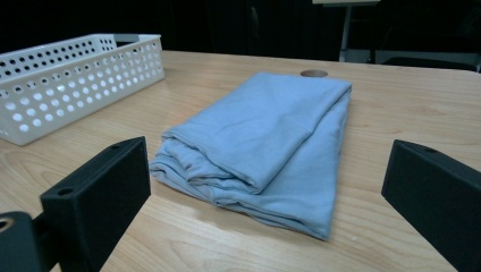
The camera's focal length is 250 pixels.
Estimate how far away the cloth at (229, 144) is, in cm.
24.0
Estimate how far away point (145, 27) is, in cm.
141.2
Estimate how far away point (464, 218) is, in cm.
6.3
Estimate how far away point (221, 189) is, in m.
0.191
